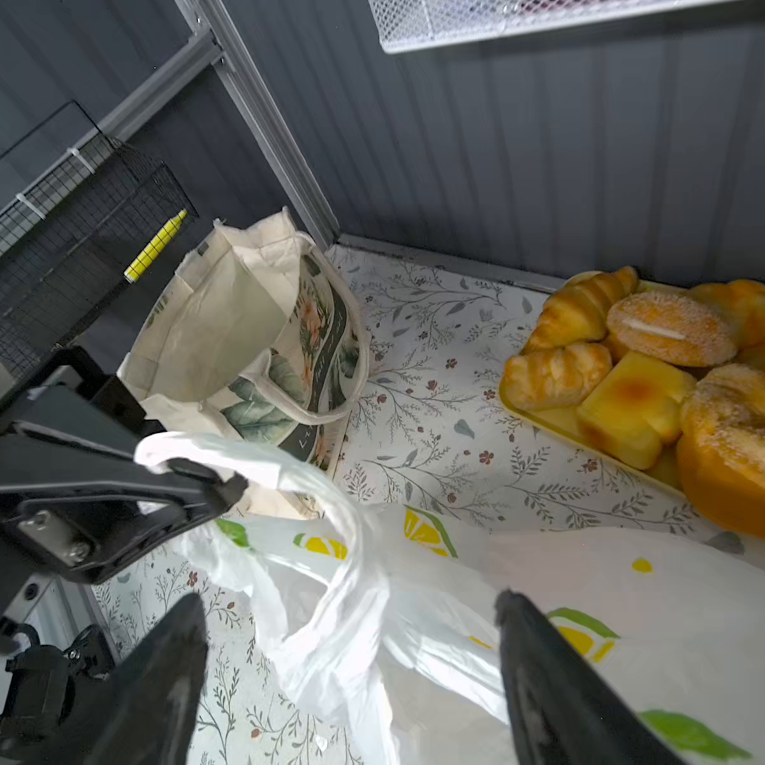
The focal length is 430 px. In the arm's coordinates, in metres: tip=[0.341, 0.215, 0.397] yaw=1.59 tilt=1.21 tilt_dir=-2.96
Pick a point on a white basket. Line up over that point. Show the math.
White basket: pixel (417, 25)
Going straight down, the gripper lands at: (453, 677)
Offset right in the picture ≈ 0.055 m (as if seen from straight overhead; perspective puts the point's pixel left of the landing spot)
Offset up in the picture ≈ 0.378 m
Picture right, in the arm's axes = (cos(yaw), sin(yaw)) = (cos(1.59), sin(1.59)) = (-0.019, 1.000)
Picture up, in the arm's axes = (-sin(yaw), cos(yaw)) = (-1.000, -0.019)
Move = offset right × picture right + offset up × picture up = 0.055 × (-0.019, 1.000) + 0.378 × (-1.000, -0.019) = (-0.379, 0.048) m
Goal = tip + move = (0.341, 0.215) + (-0.379, 0.048) = (-0.038, 0.263) m
Length of the move = √((-0.379)² + 0.048²) = 0.382 m
Lined up to begin with (within 0.02 m)? 0.382 ≥ 0.02, so no
